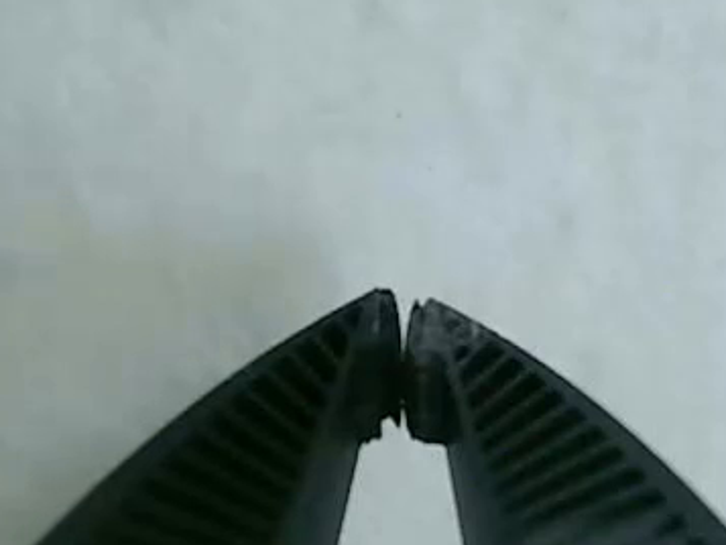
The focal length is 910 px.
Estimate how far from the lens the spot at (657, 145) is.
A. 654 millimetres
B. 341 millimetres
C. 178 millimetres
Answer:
C. 178 millimetres
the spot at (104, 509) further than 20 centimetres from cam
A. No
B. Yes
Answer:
A. No
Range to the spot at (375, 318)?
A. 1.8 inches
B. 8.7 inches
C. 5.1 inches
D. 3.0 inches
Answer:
C. 5.1 inches
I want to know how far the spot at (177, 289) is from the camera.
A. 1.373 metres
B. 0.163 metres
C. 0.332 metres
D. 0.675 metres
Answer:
B. 0.163 metres
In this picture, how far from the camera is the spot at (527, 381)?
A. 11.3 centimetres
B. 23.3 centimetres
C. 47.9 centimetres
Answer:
A. 11.3 centimetres
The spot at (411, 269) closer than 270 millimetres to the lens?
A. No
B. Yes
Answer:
B. Yes
